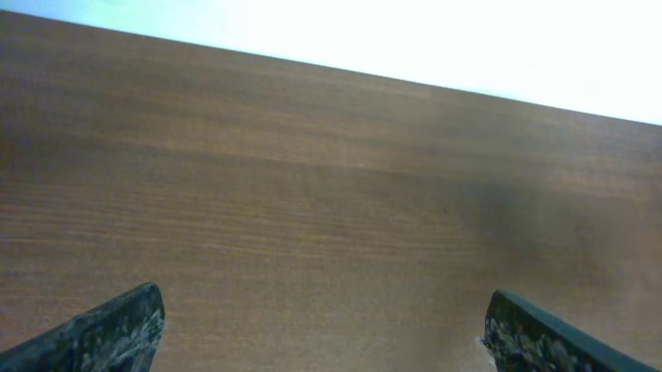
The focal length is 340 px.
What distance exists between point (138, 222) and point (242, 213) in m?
0.094

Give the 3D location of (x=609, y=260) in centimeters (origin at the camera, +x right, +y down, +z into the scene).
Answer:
(35.1, 9.4, 41.9)

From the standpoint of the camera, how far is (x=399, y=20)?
0.382 metres

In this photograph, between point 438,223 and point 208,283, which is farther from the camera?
point 438,223

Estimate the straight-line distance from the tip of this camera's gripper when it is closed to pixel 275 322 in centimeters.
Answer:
22.9

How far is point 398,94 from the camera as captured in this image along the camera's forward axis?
1.492 ft

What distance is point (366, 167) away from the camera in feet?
1.289

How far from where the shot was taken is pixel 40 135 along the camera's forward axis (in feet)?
1.057

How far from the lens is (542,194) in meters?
0.439

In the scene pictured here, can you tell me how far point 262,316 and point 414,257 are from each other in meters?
0.167

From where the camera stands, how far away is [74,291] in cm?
27.5

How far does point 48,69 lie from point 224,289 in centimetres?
30.3

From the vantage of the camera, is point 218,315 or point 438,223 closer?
point 218,315

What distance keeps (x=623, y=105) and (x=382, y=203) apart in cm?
44.8

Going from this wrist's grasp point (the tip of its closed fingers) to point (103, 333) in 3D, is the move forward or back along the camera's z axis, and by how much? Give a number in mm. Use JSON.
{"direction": "back", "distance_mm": 26}

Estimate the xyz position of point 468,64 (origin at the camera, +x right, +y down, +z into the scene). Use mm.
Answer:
(181, -162, 443)

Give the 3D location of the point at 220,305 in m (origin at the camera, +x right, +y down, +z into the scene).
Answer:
(-0.098, 0.105, 0.296)

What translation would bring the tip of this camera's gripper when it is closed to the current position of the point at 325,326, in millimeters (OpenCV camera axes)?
(-5, 95, 214)

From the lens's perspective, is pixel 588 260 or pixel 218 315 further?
pixel 588 260

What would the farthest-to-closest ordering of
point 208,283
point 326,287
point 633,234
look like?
point 633,234, point 326,287, point 208,283

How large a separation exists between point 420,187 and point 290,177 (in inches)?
6.09

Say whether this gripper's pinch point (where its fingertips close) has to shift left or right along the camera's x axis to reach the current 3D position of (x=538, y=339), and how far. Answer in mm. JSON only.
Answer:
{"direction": "right", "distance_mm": 47}

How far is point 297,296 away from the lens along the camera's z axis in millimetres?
315

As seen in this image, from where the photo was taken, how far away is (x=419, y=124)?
0.441 m

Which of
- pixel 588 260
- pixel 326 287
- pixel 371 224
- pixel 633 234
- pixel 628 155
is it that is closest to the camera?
pixel 326 287

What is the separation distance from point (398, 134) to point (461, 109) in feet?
0.386

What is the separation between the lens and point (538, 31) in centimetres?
39.4
